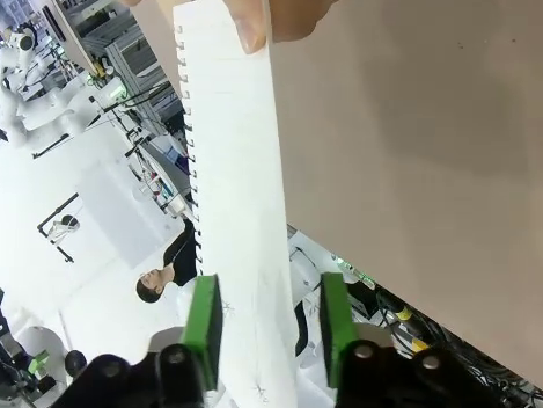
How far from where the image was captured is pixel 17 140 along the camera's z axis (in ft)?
6.17

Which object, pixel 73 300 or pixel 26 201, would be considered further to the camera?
pixel 73 300

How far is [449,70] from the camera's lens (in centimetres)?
22.0

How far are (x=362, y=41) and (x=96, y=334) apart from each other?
3.17 m

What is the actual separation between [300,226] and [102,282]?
102.57 inches

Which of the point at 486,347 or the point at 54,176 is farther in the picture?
the point at 54,176

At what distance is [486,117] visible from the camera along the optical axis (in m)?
0.22

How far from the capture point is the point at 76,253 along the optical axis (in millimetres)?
2762

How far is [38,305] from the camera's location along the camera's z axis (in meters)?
2.75

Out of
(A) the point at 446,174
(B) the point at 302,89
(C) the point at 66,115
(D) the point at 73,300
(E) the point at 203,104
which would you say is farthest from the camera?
(D) the point at 73,300

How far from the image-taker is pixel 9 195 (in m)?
2.56

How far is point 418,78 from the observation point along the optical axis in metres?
0.25

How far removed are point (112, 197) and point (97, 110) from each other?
0.50 meters

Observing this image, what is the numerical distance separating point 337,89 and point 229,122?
17.8 cm

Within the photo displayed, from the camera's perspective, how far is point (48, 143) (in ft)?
6.62

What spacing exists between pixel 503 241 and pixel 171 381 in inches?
10.64

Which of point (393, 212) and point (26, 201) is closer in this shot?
point (393, 212)

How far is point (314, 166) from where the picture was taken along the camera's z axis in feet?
1.55

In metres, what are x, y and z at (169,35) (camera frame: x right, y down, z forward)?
(-0.151, -0.243, 0.569)

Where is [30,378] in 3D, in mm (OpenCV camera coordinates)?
(-299, 211, 428)

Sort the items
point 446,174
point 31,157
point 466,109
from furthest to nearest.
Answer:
point 31,157
point 446,174
point 466,109

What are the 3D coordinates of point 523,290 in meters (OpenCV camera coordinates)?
(0.201, 0.070, 0.291)

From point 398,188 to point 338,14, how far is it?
0.16m
